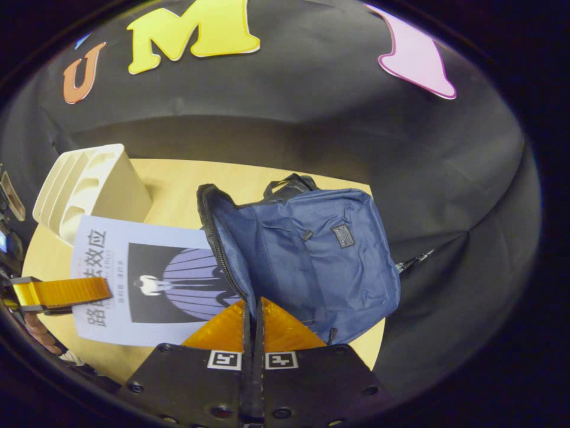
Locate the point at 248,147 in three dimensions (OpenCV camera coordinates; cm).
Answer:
(-9.0, -20.3, 49.2)

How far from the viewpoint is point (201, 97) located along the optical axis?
1.143 ft

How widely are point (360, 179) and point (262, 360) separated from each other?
56.4cm

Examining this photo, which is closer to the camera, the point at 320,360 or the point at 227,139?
the point at 320,360

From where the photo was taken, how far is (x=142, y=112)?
0.371 metres

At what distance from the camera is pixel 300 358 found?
0.198 ft

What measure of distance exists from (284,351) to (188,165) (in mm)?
610

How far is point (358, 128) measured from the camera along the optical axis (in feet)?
1.271

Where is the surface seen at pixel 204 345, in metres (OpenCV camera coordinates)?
(-0.036, 0.071, 0.067)

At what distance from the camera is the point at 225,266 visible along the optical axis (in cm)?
13.3

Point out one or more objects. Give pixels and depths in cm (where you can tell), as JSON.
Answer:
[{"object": "schoolbag", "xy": [312, 255]}, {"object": "wooden table", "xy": [172, 190], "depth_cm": 47.2}]

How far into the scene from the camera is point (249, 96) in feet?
1.137

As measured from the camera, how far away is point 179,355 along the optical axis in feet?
0.167

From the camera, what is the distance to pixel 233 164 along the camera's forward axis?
0.562 m

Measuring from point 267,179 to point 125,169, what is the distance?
1.202ft

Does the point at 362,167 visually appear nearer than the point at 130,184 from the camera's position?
No

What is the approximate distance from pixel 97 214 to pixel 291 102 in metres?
0.453
